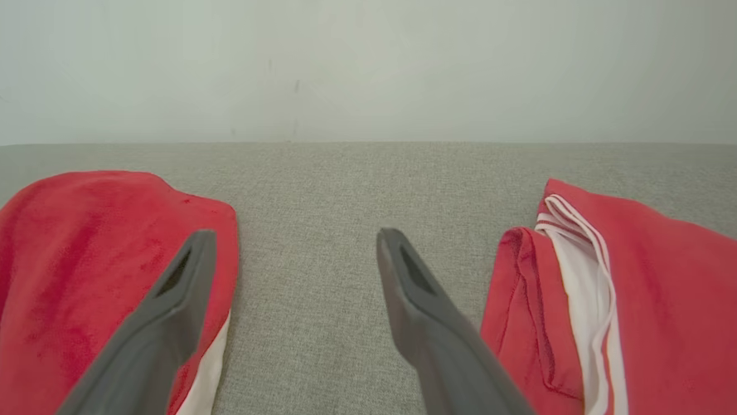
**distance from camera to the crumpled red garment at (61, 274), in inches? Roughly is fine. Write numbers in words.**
Seven inches.

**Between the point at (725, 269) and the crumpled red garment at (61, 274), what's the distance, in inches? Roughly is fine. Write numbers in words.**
Thirteen inches.

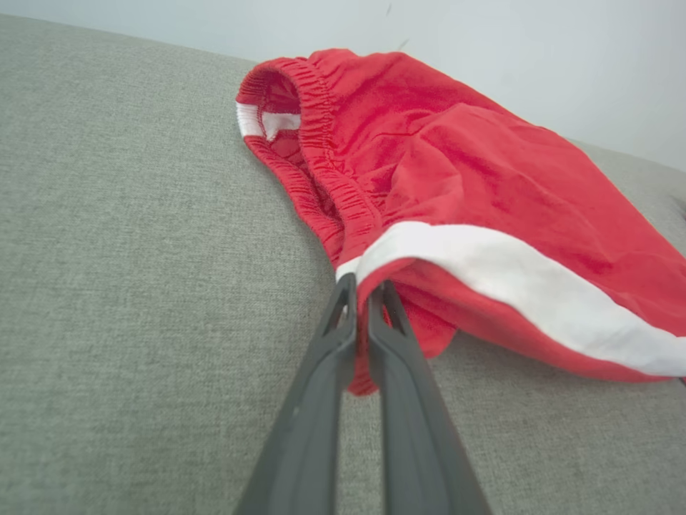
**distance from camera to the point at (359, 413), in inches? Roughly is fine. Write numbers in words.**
Five inches.

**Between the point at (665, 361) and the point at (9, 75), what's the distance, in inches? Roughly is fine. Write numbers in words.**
Fifteen inches.

